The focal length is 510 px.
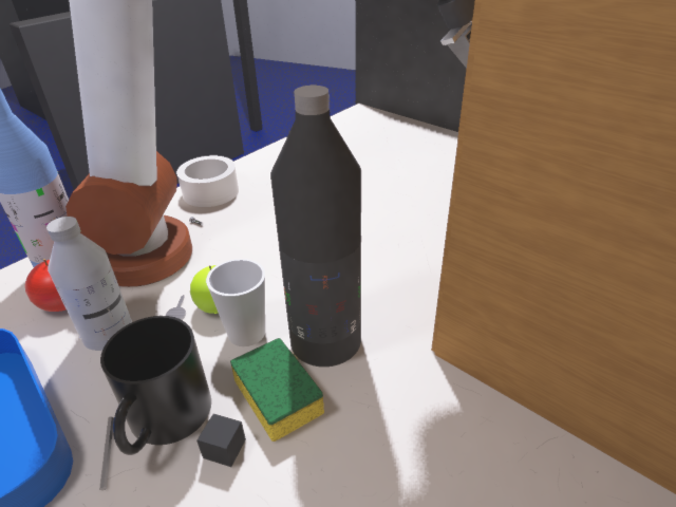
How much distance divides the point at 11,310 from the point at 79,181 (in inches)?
66.51

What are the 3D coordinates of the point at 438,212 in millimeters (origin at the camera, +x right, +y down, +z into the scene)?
(169, -68, 850)

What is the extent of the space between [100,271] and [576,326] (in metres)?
0.50

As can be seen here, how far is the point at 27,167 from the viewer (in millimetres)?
625

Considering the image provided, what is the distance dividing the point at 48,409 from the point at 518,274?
47.5 cm

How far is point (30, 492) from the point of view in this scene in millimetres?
452

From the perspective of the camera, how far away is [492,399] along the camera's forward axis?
55.1 centimetres

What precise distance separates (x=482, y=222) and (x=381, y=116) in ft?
2.54

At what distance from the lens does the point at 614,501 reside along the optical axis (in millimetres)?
461

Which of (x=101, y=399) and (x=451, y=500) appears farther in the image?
(x=101, y=399)

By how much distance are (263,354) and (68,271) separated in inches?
9.08

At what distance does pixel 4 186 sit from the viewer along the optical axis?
62.7cm

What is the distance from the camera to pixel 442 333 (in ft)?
1.89

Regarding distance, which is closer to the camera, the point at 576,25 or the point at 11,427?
the point at 576,25

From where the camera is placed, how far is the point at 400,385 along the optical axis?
57.0 centimetres

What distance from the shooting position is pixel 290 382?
0.53m

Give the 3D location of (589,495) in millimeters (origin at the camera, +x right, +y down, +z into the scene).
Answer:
(231, 223, 465)

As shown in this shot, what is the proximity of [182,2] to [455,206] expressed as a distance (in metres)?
2.19

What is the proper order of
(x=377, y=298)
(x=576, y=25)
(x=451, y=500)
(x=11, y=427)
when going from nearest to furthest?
(x=576, y=25) < (x=451, y=500) < (x=11, y=427) < (x=377, y=298)

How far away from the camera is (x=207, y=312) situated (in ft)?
2.14

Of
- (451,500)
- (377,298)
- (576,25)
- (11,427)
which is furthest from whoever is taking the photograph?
(377,298)

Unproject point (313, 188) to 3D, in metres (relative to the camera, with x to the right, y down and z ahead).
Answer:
(-0.022, -0.058, 0.452)

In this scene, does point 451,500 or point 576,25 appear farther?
point 451,500
